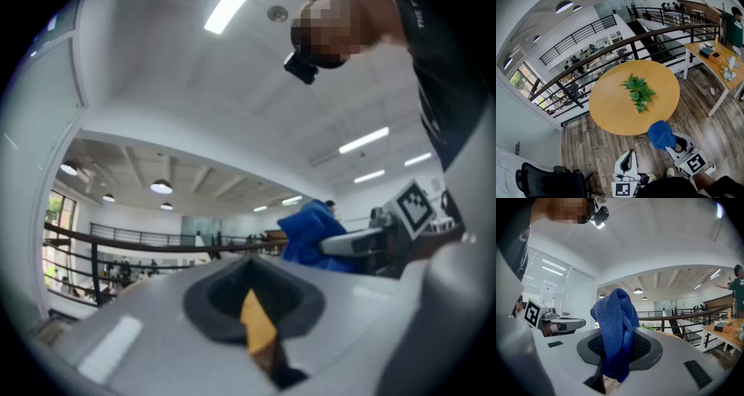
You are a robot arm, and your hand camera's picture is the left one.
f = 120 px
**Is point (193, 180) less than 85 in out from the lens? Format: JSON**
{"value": false}

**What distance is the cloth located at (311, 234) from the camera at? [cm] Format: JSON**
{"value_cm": 14.7}

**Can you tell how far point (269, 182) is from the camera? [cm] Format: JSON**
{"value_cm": 234.5}

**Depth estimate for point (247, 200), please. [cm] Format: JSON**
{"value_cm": 707.2}

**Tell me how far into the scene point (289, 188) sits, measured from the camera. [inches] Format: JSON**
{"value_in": 103.7}

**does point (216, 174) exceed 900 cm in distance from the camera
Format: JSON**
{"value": false}

